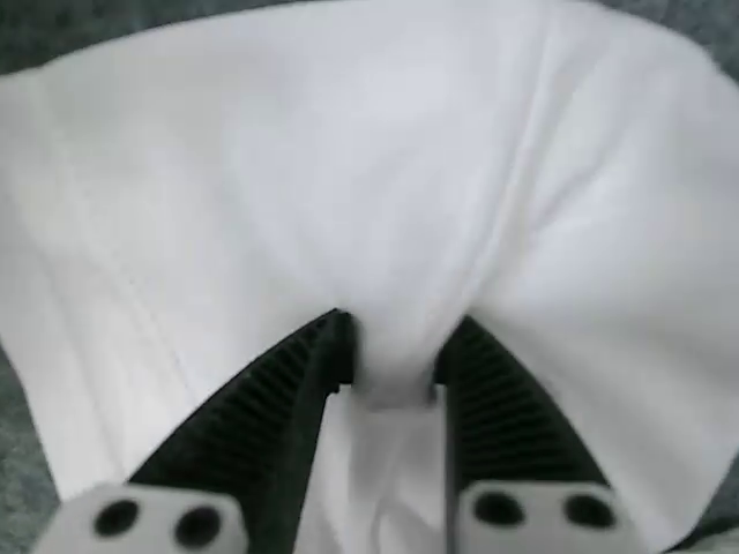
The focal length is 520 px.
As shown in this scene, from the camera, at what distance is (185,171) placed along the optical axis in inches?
4.63

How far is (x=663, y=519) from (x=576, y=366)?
5.2 centimetres

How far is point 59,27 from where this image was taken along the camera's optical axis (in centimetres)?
10.4

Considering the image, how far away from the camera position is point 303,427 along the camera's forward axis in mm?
104

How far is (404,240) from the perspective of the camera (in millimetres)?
121

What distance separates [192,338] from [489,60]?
94mm

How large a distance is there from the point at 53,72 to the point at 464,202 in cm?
9.0

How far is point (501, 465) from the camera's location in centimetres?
8.5

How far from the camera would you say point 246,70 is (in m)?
0.11

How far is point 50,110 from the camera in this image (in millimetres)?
111

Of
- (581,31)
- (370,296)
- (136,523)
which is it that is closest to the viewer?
(136,523)

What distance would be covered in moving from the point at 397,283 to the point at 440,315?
0.01m

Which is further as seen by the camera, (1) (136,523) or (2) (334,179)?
(2) (334,179)

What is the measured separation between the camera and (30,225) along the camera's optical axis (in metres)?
0.12

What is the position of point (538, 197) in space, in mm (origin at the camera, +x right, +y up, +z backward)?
(39, 16, -116)

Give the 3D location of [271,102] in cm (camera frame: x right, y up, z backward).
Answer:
(-1.9, 3.5, -11.1)

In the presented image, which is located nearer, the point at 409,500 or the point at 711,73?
the point at 711,73

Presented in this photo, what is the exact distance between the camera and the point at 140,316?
0.428 feet

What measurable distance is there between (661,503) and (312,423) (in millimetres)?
98

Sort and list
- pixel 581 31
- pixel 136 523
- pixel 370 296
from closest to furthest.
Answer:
pixel 136 523, pixel 581 31, pixel 370 296

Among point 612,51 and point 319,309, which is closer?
point 612,51

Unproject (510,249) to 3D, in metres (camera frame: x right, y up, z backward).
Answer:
(0.034, 0.004, -0.120)
